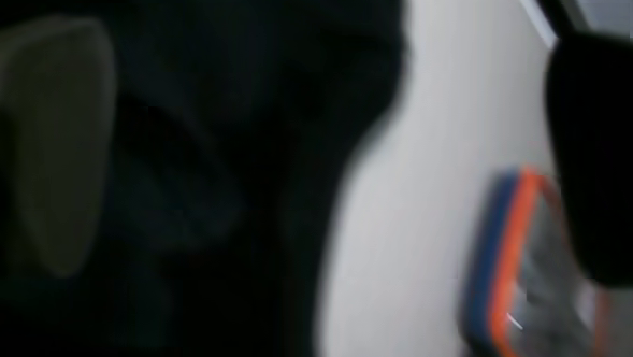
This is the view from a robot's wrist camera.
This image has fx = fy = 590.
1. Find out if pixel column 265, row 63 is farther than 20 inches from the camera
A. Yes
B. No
B
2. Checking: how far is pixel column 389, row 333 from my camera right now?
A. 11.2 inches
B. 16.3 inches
A
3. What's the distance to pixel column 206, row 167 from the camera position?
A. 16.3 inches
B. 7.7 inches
B
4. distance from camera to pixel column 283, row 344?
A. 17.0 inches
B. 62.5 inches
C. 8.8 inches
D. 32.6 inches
C
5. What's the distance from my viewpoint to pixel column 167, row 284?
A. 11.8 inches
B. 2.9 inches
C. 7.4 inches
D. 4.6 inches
C
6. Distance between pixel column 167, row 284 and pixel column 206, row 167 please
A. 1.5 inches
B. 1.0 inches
A
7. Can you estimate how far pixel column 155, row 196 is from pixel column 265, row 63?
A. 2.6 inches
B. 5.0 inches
A
